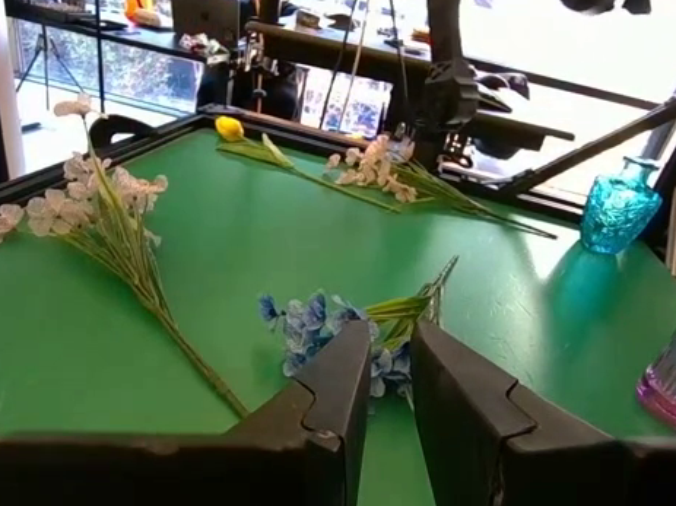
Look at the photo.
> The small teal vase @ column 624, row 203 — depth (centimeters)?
The depth is 63.0 cm.
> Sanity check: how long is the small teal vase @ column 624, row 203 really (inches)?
Approximately 5.4 in.
